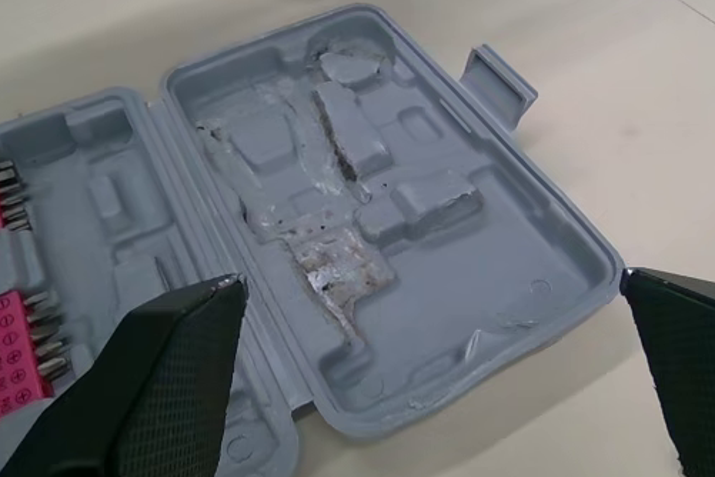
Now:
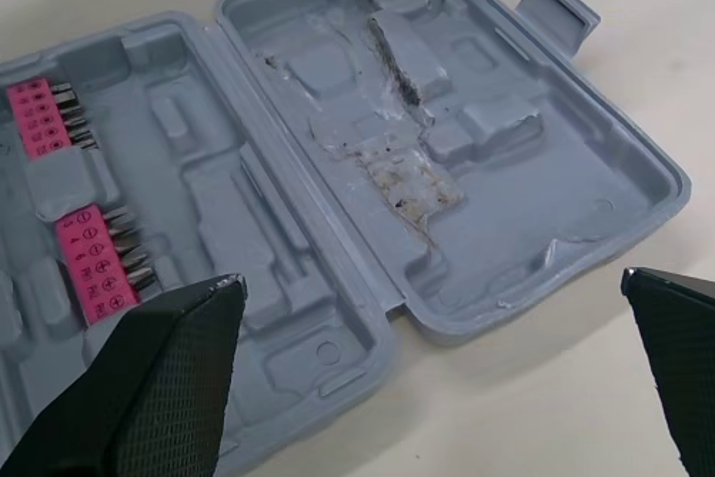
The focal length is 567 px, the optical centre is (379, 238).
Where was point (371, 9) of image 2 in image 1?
[321, 79]
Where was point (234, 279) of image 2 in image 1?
on the gripper
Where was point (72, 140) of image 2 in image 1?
[4, 221]
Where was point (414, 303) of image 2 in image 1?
[322, 401]
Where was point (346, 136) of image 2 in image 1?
[282, 212]
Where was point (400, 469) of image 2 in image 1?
out of view
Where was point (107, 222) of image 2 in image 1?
[28, 308]
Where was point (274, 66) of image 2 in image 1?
[219, 138]
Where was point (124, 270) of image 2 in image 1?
[37, 361]
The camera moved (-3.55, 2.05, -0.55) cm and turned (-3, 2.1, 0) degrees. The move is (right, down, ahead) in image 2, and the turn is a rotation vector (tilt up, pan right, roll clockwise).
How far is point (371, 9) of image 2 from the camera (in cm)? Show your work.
In image 1: (321, 79)
Lens distortion: small
Corrected for the turn = (321, 79) rotated by (3, -2.1, 0) degrees = (299, 46)
Parallax in x = 299 - 371 = -72 px
Pixels from centre = 299 - 379 = -80 px
Depth = (focal length × move right - pixels from centre × move ahead) / parallax = (567 × (-3.55) - (-80) × (-0.55)) / (-72) = (-2012.85 - 44) / (-72) = -2056.85 / (-72) = 28.6 cm
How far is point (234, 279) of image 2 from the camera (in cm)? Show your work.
In image 1: it moves with the camera, so can't triangulate
Depth by eye ≈ 10.0 cm
